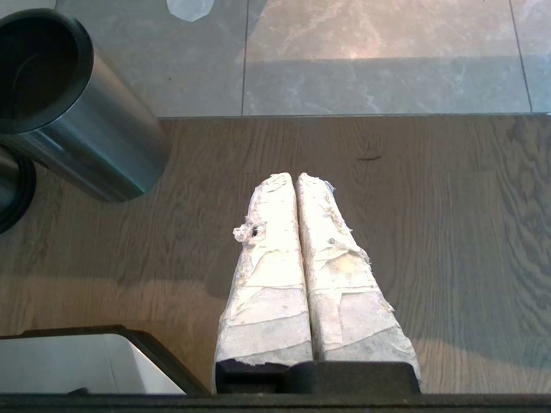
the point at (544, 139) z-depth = 0.79 meters.
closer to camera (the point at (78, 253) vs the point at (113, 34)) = The point at (78, 253).
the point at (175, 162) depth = 0.81 meters.
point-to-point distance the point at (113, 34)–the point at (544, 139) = 1.02 meters.
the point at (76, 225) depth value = 0.78 meters.
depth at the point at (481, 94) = 0.82 meters.
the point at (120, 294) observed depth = 0.74 meters.
